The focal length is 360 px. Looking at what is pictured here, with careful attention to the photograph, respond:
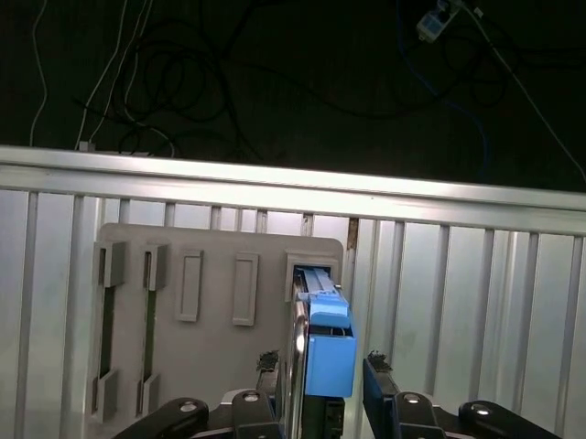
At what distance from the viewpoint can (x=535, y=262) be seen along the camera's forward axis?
0.315m

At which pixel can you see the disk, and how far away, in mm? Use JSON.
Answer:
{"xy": [327, 319], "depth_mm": 150}

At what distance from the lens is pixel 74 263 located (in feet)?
1.022

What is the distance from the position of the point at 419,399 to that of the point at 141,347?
261 millimetres

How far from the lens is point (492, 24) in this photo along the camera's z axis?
1114 millimetres

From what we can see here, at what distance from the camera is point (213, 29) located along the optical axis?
1.116 m

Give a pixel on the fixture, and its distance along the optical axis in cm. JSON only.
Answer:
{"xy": [214, 367], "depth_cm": 30.7}

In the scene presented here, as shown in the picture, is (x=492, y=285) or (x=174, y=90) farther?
(x=174, y=90)

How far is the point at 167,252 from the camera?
300mm

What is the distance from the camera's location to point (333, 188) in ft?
1.024

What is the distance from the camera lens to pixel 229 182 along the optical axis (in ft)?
1.023

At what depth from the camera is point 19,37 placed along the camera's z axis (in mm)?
1146

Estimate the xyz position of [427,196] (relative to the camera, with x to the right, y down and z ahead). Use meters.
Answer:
(0.116, -0.024, 0.312)

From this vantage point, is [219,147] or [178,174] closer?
[178,174]

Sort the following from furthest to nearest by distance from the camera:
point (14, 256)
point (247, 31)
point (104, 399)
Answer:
point (247, 31) > point (14, 256) > point (104, 399)

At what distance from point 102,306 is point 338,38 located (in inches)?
42.56

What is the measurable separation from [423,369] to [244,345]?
15.8cm

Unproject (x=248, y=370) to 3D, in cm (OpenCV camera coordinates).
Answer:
(-3.7, 12.5, 30.6)

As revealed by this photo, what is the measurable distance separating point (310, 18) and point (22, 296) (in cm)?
109.7
